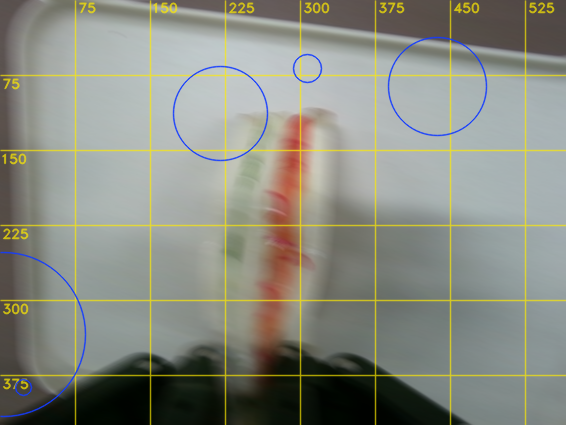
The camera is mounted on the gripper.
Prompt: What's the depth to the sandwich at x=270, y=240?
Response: Close to 5.5in.

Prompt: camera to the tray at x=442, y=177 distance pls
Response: 8.2in or so.

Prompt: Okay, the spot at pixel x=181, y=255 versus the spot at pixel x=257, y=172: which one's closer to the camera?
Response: It's the spot at pixel x=257, y=172.

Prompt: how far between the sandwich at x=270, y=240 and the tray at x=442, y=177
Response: Best guess: 5.0in.

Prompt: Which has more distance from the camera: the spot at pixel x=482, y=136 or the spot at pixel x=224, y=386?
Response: The spot at pixel x=482, y=136 is further away.

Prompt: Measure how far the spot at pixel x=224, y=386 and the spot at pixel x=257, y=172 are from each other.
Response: It's about 3.6in.

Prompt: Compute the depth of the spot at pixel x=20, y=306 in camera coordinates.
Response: Approximately 9.8in.

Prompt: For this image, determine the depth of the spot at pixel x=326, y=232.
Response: Around 8.6in.

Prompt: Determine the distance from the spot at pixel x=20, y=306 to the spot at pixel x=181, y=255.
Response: The distance is about 5.1in.

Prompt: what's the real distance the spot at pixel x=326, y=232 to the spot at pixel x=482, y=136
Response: About 4.3in, straight-line.

